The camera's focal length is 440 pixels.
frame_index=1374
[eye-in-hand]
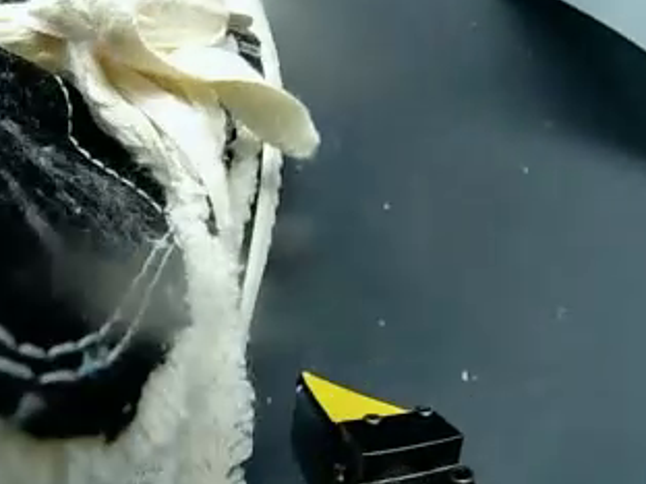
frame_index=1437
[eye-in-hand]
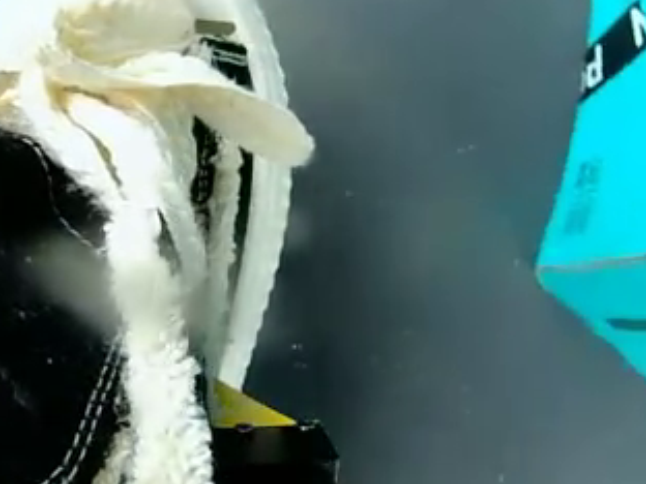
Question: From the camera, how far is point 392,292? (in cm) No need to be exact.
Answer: 22

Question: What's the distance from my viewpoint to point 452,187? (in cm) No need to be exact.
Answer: 23

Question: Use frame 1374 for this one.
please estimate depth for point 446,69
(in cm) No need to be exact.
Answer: 17

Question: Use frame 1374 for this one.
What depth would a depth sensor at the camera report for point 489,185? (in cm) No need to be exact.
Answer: 18

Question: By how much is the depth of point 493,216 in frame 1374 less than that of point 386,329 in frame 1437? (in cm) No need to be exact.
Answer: 4

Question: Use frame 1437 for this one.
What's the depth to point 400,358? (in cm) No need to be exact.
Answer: 22

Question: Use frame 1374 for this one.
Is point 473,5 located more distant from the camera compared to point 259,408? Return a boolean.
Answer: true

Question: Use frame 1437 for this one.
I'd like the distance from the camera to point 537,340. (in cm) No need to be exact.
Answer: 24

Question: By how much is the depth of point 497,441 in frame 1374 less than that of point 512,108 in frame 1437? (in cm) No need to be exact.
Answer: 6

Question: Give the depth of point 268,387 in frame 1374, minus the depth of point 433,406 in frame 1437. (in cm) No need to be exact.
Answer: -7

